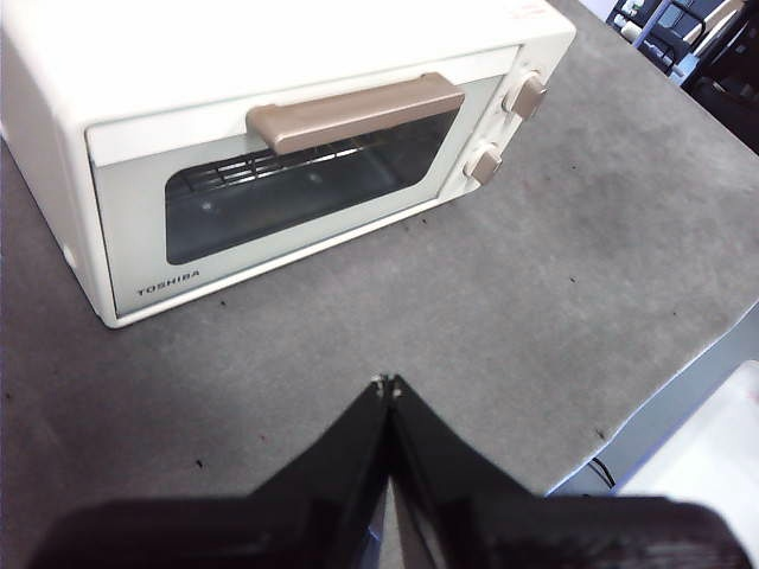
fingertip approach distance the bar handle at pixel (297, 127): 17.0 centimeters.
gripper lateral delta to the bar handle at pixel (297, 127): 4.6 centimeters to the left.
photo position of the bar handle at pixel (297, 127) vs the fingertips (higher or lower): Higher.
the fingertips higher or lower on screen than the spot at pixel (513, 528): Higher.
